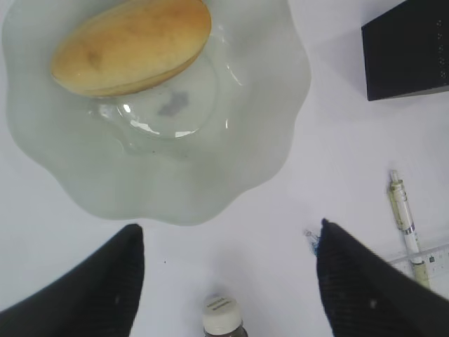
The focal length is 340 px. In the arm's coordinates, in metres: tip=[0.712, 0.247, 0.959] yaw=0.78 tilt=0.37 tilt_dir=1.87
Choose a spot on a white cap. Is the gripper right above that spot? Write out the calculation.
White cap: at (222, 316)
Where the gripper would land: (193, 185)
Offset right in the picture ≈ 0.021 m
Offset up in the picture ≈ -0.102 m
Picture right, in the arm's axes = (cos(yaw), sin(yaw)) = (cos(0.78), sin(0.78)) = (0.711, 0.703)
Picture up, in the arm's axes = (-sin(yaw), cos(yaw)) = (-0.703, 0.711)
Move = offset right * picture right + offset up * picture up = 0.021 * (0.711, 0.703) + (-0.102) * (-0.703, 0.711) = (0.087, -0.058) m
Goal = tip + move = (0.712, 0.247) + (0.087, -0.058) = (0.799, 0.189) m
Length of the move = sqrt(0.087^2 + (-0.058)^2) = 0.105 m
Lined up (within 0.02 m)? 0.105 >= 0.02, so no
